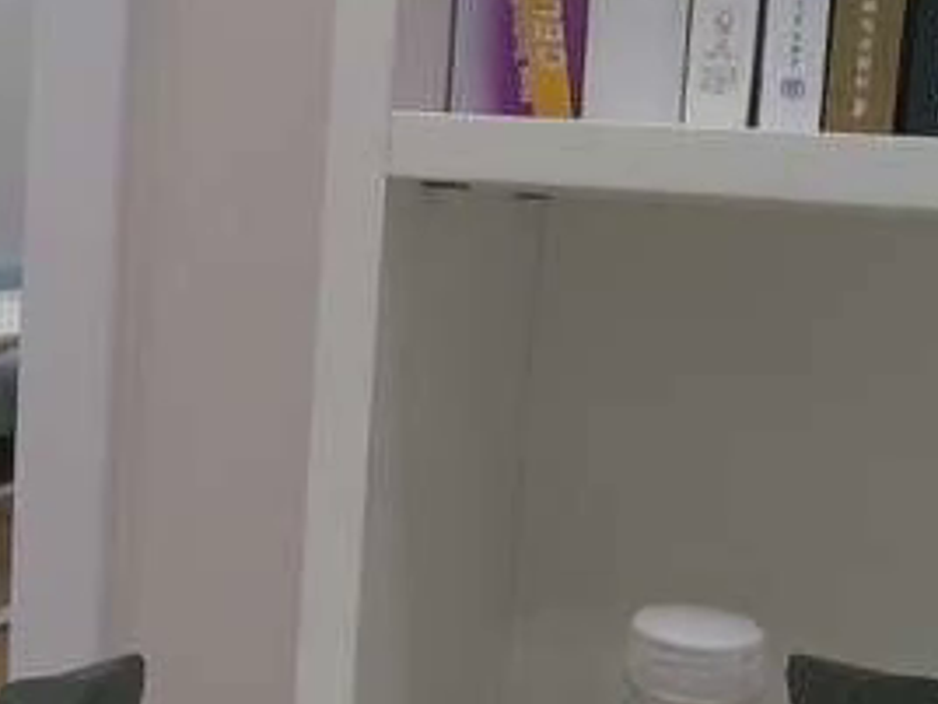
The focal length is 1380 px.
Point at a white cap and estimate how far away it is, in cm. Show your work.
Position in the image: (691, 653)
Edges: (628, 654), (764, 654)
Span in the image = 764 - 628 = 136 px
Real span ~ 3.9 cm
Distance from the camera = focal length * real span / span in the image = 1380 * 3.9 / 136 = 39.6 cm
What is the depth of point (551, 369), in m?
0.613
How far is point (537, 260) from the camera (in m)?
0.607
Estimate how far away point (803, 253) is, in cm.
57.8
